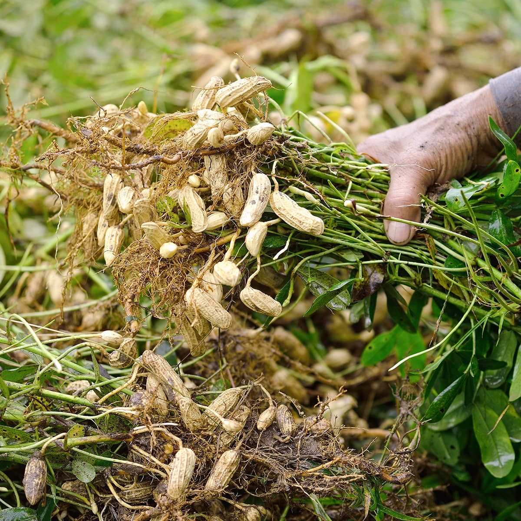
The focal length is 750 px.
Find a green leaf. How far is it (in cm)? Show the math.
Position in the image: (492, 440)
Endpoints: (479, 402), (505, 476)
Apparent size = sqrt((505 - 479)^2 + (476 - 402)^2) = 78 px
True size: about 6.1 cm
Distance = focal length * true size / apparent size = 750 * 6.1 / 78 = 58.7 cm
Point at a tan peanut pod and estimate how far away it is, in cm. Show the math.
Position in the image: (241, 90)
Endpoints: (215, 100), (268, 80)
Apparent size = sqrt((268 - 215)^2 + (100 - 80)^2) = 57 px
True size: about 4.0 cm
Distance = focal length * true size / apparent size = 750 * 4.0 / 57 = 52.6 cm
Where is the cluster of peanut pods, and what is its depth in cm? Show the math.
Position in the image: (209, 207)
Endpoints: (190, 351), (232, 82)
Apparent size = sqrt((232 - 190)^2 + (351 - 82)^2) = 272 px
True size: about 19.1 cm
Distance = focal length * true size / apparent size = 750 * 19.1 / 272 = 52.7 cm
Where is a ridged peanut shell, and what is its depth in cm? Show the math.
Position in the image: (255, 199)
Endpoints: (247, 225), (263, 173)
Apparent size = sqrt((263 - 247)^2 + (225 - 173)^2) = 54 px
True size: about 3.8 cm
Distance = focal length * true size / apparent size = 750 * 3.8 / 54 = 52.8 cm
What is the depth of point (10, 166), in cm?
57.9
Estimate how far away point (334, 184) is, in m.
0.568
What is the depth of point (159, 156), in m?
0.522
